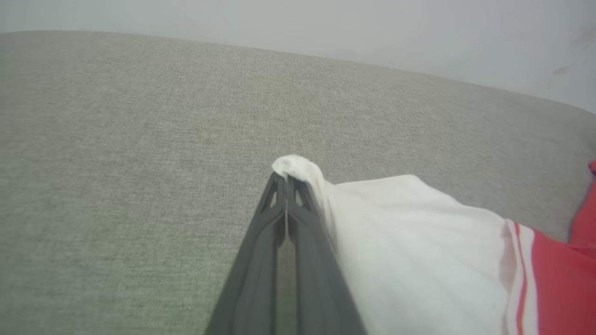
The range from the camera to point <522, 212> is 0.160 meters.
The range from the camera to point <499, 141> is 0.222 meters.
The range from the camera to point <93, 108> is 0.162 meters.
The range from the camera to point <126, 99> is 0.175 meters.
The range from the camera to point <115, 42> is 0.252 meters.
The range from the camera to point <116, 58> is 0.220 meters.
